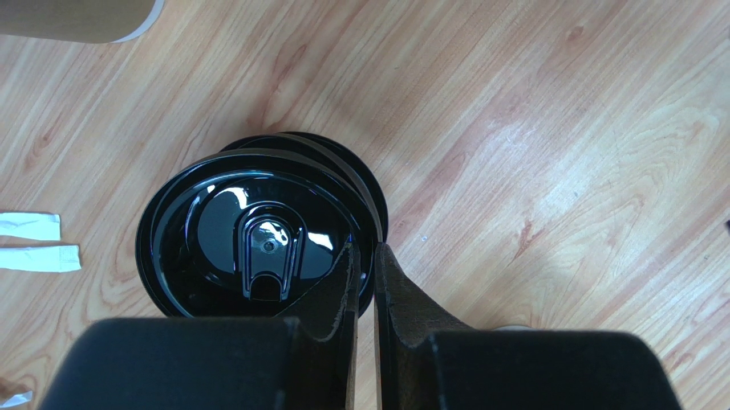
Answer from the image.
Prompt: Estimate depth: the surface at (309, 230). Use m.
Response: ~0.151 meters.

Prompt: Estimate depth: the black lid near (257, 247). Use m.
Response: ~0.152 meters.

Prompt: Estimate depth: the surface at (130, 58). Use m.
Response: ~0.182 meters.

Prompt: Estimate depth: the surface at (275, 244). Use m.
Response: ~0.152 meters.

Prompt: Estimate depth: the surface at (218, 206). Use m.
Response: ~0.143 meters.

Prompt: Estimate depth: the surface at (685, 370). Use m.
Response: ~0.245 meters.

